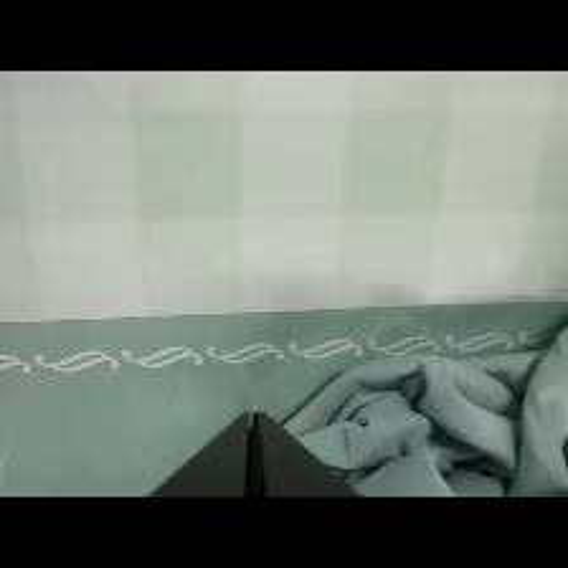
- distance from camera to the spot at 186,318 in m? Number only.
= 0.266
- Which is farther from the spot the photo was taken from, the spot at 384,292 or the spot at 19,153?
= spot at 384,292
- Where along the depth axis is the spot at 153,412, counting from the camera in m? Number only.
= 0.281
